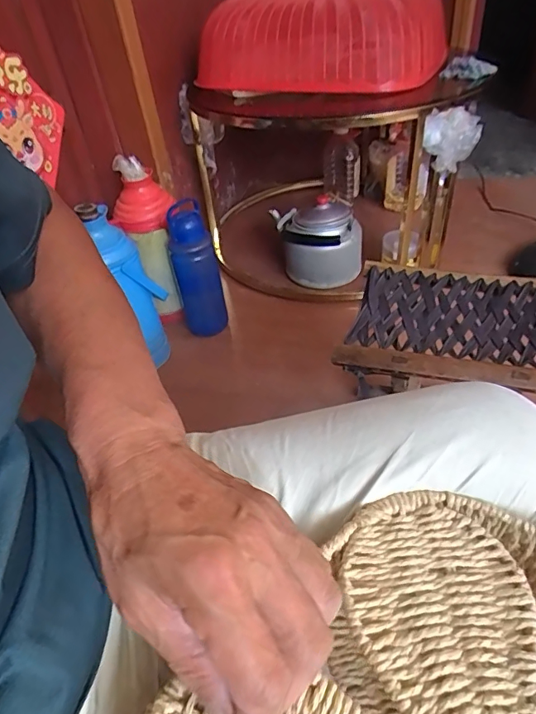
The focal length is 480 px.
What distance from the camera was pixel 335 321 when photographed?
121.3 centimetres

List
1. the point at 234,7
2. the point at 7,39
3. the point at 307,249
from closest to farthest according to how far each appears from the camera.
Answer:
1. the point at 7,39
2. the point at 234,7
3. the point at 307,249

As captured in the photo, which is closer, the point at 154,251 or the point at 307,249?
the point at 154,251

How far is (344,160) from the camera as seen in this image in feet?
4.970

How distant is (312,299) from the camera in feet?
4.188

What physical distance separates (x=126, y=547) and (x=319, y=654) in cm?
9.6

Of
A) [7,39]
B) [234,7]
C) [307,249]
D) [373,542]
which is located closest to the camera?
[373,542]

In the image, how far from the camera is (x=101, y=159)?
1.099 metres

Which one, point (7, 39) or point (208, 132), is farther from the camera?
point (208, 132)

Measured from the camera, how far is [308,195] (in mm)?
1719

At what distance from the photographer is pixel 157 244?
110.8 centimetres

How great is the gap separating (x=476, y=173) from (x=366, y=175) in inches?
17.37

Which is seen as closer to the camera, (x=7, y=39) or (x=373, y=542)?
(x=373, y=542)

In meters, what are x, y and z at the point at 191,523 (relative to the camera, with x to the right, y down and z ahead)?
(-0.034, 0.074, 0.211)

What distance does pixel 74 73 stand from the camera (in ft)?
3.277

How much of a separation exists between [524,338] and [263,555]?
566mm

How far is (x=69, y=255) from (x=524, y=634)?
0.365 metres

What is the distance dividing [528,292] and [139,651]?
2.307 ft

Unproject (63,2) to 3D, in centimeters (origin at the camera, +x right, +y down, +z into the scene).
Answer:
(-38.8, -67.2, 90.8)

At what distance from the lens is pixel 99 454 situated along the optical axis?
246 mm

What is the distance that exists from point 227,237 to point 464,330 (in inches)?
39.65

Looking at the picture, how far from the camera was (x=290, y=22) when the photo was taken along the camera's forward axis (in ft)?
3.103

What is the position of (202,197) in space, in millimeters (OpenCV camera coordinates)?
(-184, -445, 1336)
